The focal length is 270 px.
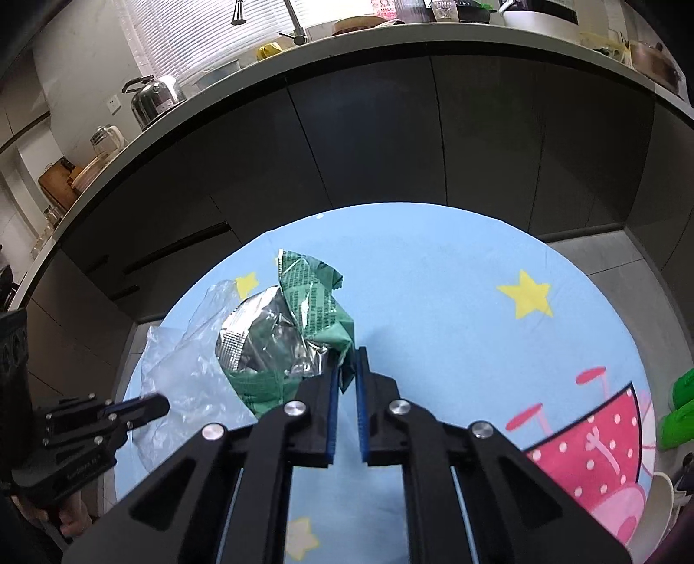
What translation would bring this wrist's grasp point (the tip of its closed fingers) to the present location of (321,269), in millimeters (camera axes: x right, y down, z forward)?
(-16, -47, 15)

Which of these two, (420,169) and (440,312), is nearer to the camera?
(440,312)

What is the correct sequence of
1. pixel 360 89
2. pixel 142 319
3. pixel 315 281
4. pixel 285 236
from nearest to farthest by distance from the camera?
pixel 315 281
pixel 285 236
pixel 360 89
pixel 142 319

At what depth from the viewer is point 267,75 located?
0.444 meters

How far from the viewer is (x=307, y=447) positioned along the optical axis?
64mm

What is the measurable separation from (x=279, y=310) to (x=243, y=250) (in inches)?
9.89

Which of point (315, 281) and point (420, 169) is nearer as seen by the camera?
point (315, 281)

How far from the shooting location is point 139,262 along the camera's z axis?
0.875 metres

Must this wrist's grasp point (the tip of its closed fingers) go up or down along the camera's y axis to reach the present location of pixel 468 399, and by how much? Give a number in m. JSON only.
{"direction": "down", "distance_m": 0.040}

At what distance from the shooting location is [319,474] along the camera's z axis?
15.3 centimetres

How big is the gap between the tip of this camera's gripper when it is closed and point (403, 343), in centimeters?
8.3

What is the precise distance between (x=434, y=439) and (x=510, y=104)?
0.781 m

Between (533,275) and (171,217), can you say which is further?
(171,217)

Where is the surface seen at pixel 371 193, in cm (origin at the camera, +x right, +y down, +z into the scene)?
(6.5, -27.0, 72.1)

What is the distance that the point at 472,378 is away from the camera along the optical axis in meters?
0.167

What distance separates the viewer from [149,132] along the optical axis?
1.605 feet

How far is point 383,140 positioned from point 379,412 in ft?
2.180

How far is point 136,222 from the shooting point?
72.2cm

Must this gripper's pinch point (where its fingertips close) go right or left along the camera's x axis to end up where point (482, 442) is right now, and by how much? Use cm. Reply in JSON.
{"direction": "right", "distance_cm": 3.6}

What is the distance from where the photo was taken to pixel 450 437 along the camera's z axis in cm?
6.9

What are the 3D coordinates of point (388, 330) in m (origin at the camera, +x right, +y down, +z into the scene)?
(0.032, 0.034, 0.211)

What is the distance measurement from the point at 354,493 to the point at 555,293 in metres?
0.223

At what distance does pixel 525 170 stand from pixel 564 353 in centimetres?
73.9

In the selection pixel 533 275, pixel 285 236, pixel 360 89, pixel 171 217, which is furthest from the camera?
pixel 171 217

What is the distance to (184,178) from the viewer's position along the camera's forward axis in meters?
0.632

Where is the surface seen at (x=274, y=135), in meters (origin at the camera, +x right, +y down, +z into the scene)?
(-0.185, -0.385, 0.572)

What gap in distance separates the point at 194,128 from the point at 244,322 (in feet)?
2.266
